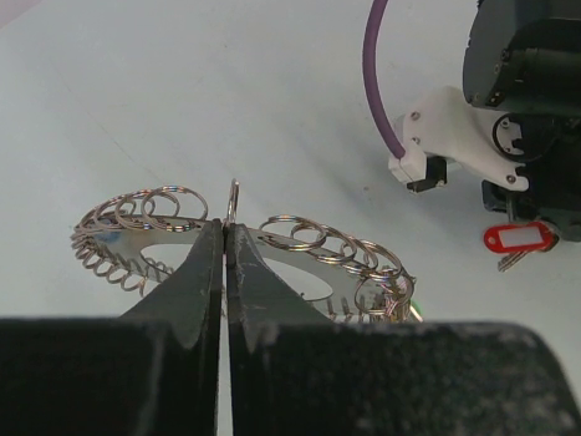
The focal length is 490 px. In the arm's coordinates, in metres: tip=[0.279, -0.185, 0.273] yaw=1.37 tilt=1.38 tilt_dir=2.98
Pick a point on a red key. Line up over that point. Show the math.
Red key: pixel (518, 238)
Going straight down, the gripper lands at: (295, 355)
Gap right in the image: about 0.182 m
Gap up in the image: about 0.080 m
Image right, in the arm's axes = (cos(yaw), sin(yaw)) = (cos(1.37), sin(1.37)) = (0.199, 0.980)
Image up, in the arm's axes = (-sin(yaw), cos(yaw)) = (-0.980, 0.199)
Move = gap right * image right + gap up * image up = 0.182 * (0.199, 0.980) + 0.080 * (-0.980, 0.199) = (-0.042, 0.194) m
New position = tip + move = (0.279, -0.185) + (-0.042, 0.194) = (0.237, 0.009) m
Length of the move = sqrt((-0.042)^2 + 0.194^2) = 0.198 m
Already lined up (within 0.02 m)? 0.198 >= 0.02, so no
